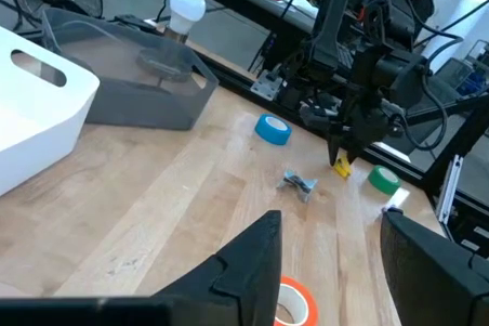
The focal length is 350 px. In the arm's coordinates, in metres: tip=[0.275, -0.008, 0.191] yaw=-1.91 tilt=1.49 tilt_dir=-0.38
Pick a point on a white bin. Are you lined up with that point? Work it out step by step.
White bin: at (16, 115)
Going straight down, the gripper lands: below the picture
Gap right in the picture ≈ -0.248 m
Gap up in the picture ≈ 0.255 m
Picture right, in the arm's axes = (cos(yaw), sin(yaw)) = (cos(-1.91), sin(-1.91)) = (-0.333, -0.943)
Picture up, in the arm's axes = (-sin(yaw), cos(yaw)) = (0.943, -0.333)
Move = gap right × picture right + gap up × picture up = -0.248 × (-0.333, -0.943) + 0.255 × (0.943, -0.333) = (0.323, 0.149) m
Goal = tip + move = (0.275, -0.008) + (0.323, 0.149) = (0.598, 0.141) m
Distance to move = √(0.323² + 0.149²) = 0.356 m
Lined up (within 0.02 m)? 0.356 ≥ 0.02, so no
